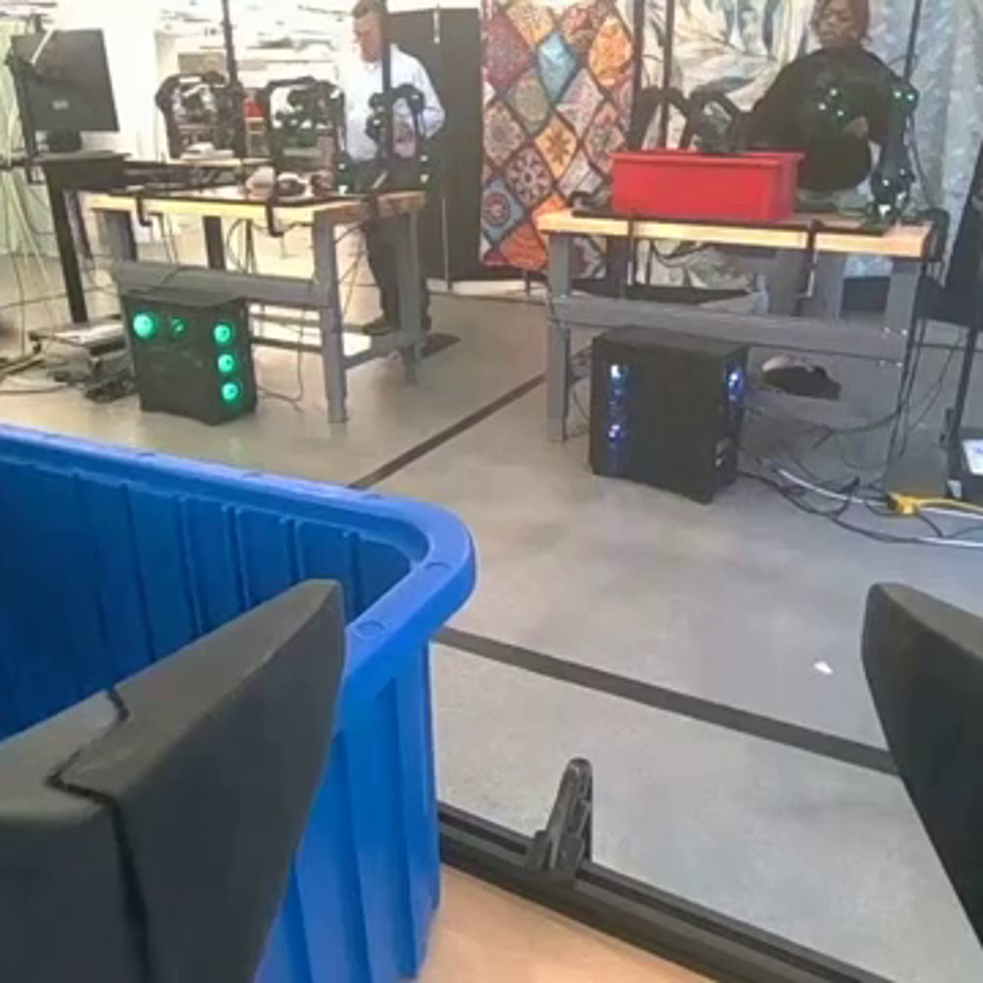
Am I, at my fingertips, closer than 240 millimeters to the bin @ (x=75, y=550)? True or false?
false
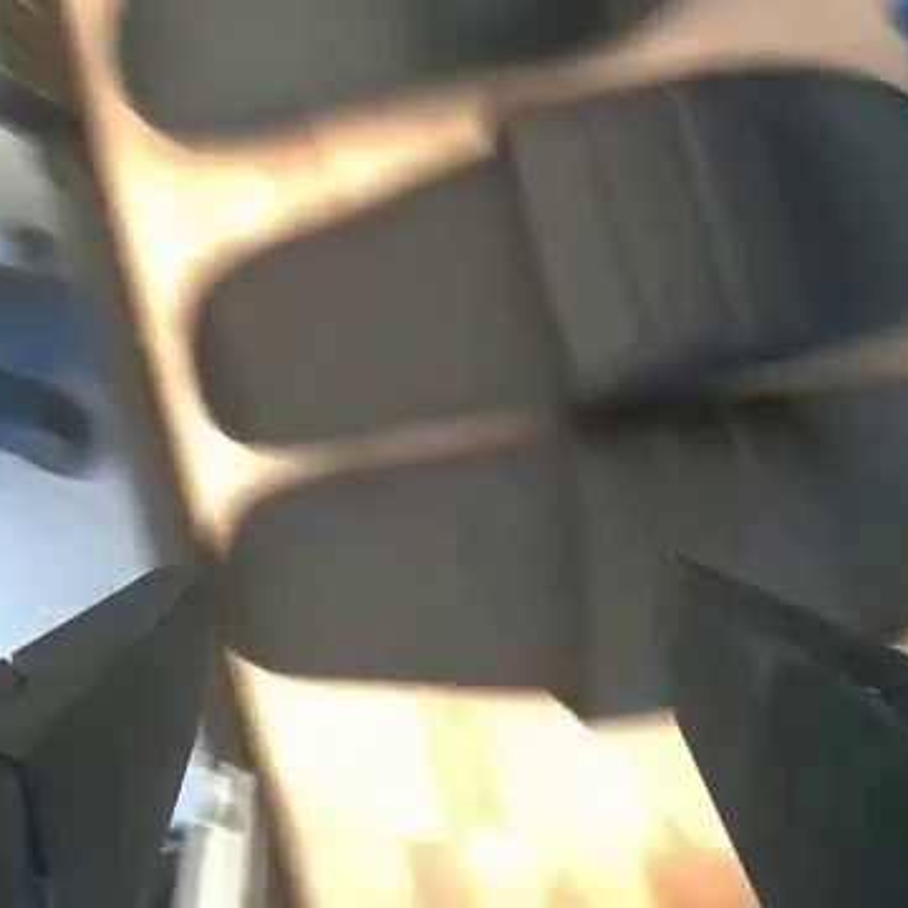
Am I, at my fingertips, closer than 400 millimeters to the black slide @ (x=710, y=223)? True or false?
true
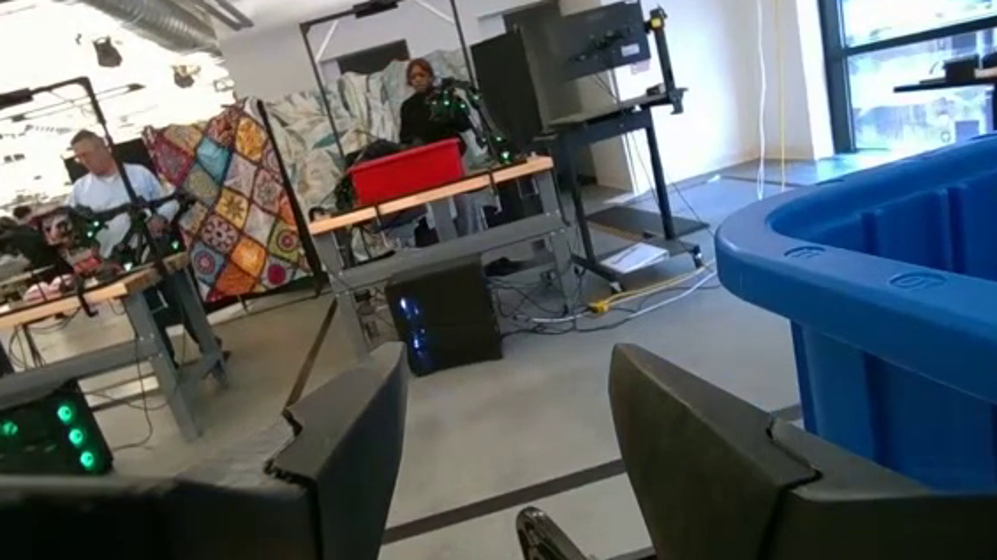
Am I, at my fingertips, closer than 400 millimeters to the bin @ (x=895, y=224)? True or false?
true
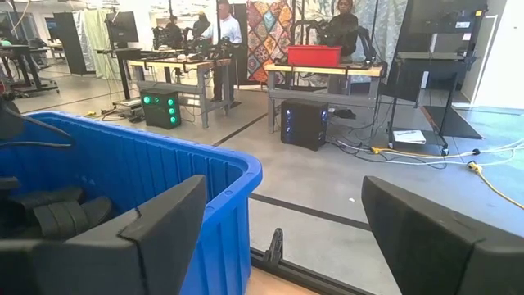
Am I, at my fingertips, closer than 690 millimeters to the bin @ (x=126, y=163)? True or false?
true
